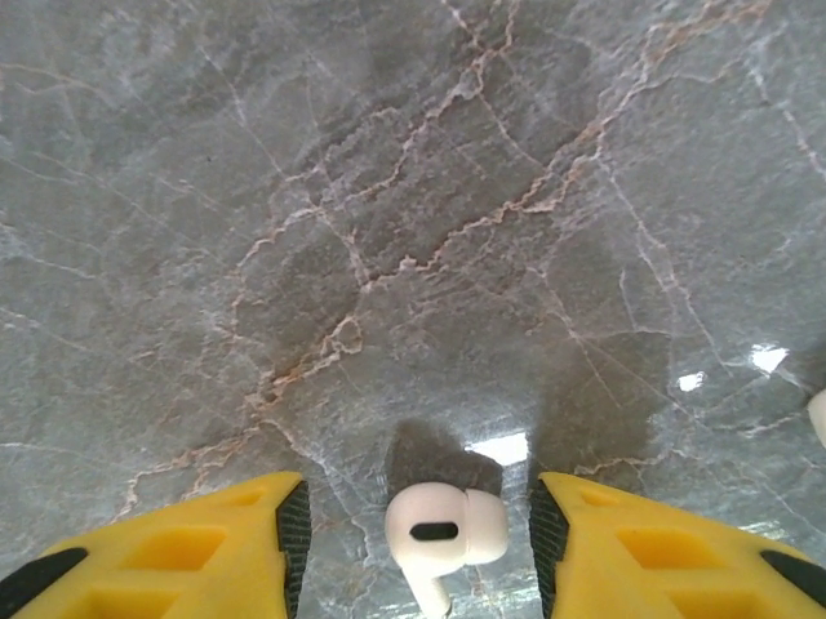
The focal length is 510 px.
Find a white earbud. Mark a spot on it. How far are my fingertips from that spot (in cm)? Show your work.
Where the fingertips would meet: at (420, 494), depth ~ 9.3 cm
White earbud: at (445, 526), depth ~ 8.4 cm
Forward = object depth - fingertip depth = 8.4 - 9.3 = -0.9 cm
Right of the fingertips ~ 0.4 cm
Down from the fingertips ~ 0.2 cm
Distance = sqrt(forward**2 + right**2 + down**2) = sqrt((-0.9)**2 + 0.4**2 + 0.2**2) = 1.0 cm
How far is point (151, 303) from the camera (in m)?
0.086
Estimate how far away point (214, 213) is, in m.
0.079
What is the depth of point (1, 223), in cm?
8.3
